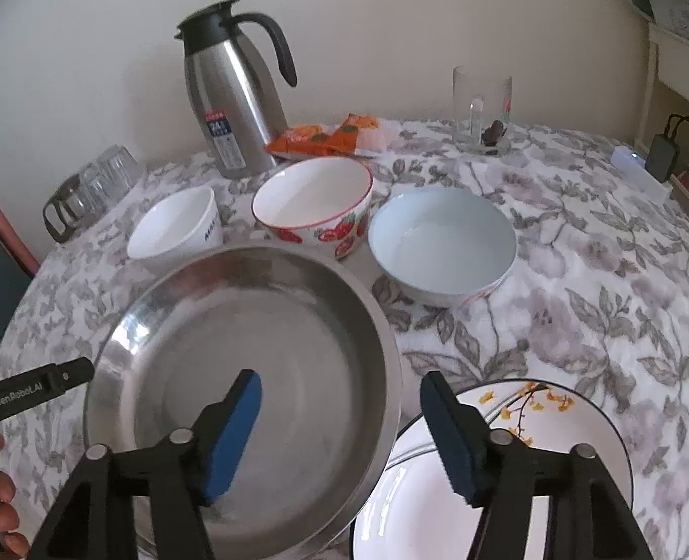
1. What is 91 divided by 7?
91 divided by 7 is 13.
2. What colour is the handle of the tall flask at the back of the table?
The flask's handle is black.
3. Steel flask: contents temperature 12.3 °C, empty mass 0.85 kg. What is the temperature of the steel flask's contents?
12.3 °C
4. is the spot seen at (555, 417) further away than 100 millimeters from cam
yes
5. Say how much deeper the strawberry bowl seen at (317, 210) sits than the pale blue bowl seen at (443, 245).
81 millimeters
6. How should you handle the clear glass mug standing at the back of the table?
I should grip it gently and keep it steady, because glass can break if squeezed or knocked.
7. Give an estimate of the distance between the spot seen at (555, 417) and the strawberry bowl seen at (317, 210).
296 millimeters
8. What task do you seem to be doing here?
I seem to be handling or sorting dishes on a table.
